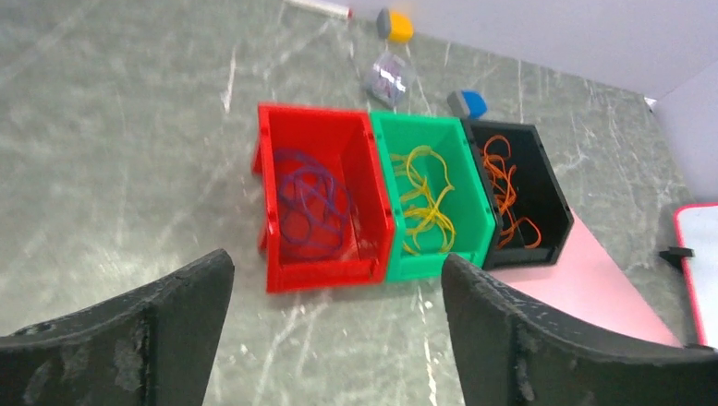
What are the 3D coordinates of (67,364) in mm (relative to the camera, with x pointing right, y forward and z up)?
(-46, 61, -26)

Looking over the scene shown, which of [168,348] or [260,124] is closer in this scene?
[168,348]

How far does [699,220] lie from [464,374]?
2.375 ft

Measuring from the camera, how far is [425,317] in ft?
1.45

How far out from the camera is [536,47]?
0.72m

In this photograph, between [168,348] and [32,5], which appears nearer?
[168,348]

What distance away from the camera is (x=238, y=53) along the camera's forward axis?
0.51 metres

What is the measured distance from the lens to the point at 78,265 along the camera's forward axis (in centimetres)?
34.5

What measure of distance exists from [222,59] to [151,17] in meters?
0.10

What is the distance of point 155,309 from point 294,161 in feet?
1.27

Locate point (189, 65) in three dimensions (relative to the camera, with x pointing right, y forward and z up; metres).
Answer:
(-0.205, 0.479, 0.167)

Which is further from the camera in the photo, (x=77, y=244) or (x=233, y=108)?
(x=233, y=108)

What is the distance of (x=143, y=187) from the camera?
0.40 m

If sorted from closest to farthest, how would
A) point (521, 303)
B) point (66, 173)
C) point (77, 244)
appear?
point (521, 303) < point (77, 244) < point (66, 173)

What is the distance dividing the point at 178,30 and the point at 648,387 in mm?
569

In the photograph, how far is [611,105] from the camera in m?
0.78

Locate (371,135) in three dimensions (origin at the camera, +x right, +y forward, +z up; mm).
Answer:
(13, 429, 72)

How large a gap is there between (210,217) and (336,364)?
0.640 feet

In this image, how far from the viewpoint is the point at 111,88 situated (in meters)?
0.43

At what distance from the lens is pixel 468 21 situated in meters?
0.66

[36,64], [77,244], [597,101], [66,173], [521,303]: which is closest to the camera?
[521,303]

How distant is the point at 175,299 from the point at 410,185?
430mm

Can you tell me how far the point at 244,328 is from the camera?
371 millimetres
